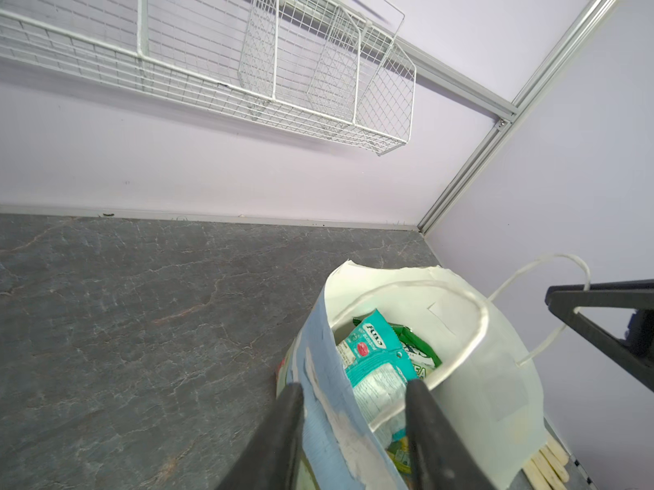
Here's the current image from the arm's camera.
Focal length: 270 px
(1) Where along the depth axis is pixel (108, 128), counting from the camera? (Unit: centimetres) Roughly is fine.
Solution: Around 43cm
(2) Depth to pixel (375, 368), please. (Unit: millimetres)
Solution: Around 287mm
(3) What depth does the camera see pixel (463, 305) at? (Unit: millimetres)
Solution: Around 292mm
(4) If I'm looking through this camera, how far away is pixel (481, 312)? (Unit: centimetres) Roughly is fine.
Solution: Around 27cm
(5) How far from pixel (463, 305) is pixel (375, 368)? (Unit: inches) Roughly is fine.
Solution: Around 5in
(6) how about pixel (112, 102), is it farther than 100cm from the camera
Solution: No
